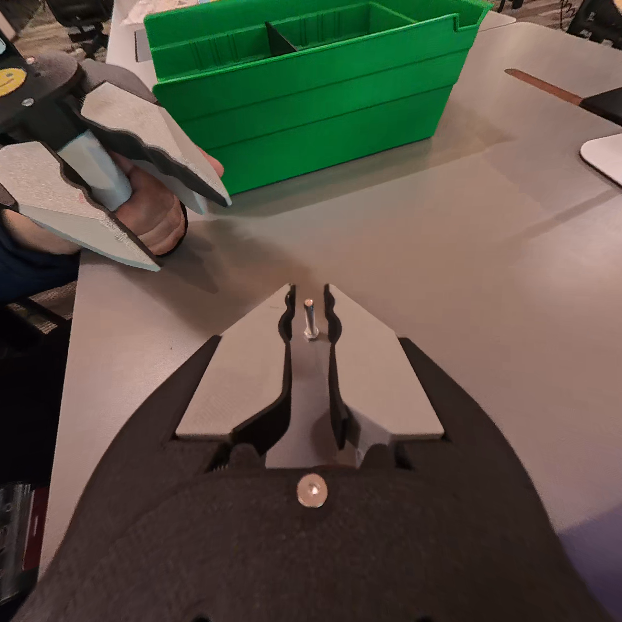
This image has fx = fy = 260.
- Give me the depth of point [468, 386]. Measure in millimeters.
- 162 mm from the camera.
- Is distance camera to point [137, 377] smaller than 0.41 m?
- yes
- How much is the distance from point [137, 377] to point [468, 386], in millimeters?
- It's about 220 mm.
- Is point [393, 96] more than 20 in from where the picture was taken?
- no
